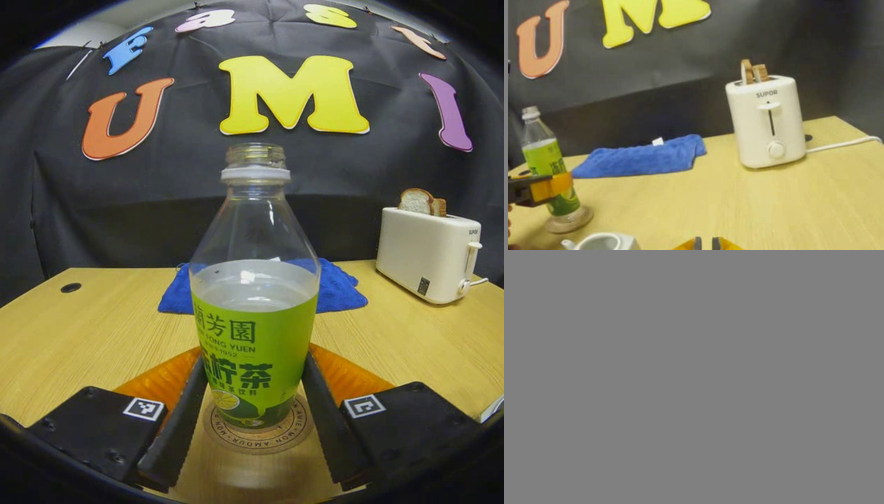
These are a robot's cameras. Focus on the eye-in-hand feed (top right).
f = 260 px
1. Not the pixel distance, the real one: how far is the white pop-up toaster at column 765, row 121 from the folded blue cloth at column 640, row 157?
347 mm.
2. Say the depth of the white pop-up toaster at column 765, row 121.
448 mm.
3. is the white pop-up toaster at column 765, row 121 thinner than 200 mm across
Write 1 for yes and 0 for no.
1
